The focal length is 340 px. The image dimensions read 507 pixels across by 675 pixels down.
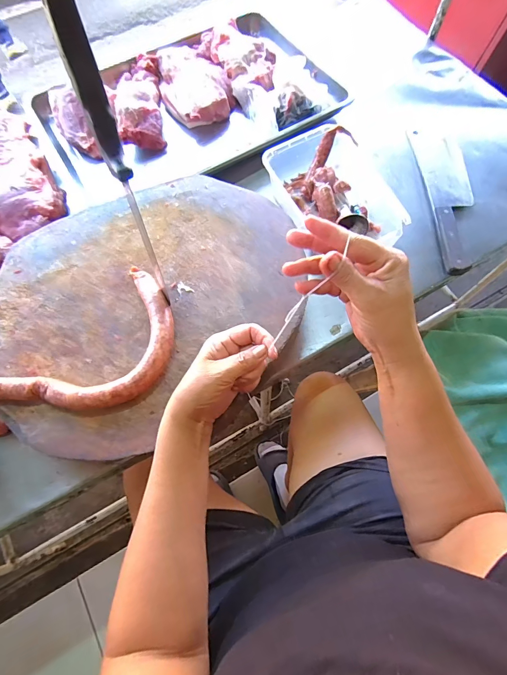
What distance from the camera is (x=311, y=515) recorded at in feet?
1.541

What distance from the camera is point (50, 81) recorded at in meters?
2.102

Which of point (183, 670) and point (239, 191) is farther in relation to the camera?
point (239, 191)

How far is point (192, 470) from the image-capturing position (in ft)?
1.151

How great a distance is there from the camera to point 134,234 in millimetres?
507

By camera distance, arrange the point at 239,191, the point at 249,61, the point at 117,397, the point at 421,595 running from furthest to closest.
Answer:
the point at 249,61
the point at 239,191
the point at 117,397
the point at 421,595

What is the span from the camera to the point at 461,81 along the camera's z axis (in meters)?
0.756

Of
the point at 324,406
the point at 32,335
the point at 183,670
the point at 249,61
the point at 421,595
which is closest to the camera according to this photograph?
the point at 421,595

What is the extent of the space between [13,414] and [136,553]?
22.1 cm

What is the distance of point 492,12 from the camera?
42.84 inches

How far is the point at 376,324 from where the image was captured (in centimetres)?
29.9

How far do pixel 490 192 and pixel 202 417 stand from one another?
0.678 m

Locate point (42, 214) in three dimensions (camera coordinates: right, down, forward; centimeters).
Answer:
(-37.2, -21.8, 60.3)

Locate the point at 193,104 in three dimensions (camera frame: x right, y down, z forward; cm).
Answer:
(-11.9, -46.6, 68.3)

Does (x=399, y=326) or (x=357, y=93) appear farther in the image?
(x=357, y=93)

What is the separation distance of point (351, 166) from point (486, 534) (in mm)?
621

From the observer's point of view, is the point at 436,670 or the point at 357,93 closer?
the point at 436,670

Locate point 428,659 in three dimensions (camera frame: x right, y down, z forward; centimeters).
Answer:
(9.7, 17.9, 19.0)

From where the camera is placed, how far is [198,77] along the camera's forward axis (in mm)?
697

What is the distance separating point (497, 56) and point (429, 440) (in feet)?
5.549

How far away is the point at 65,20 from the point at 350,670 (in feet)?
1.469

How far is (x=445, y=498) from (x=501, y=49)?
172.6cm

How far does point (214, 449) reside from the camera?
95.1 cm
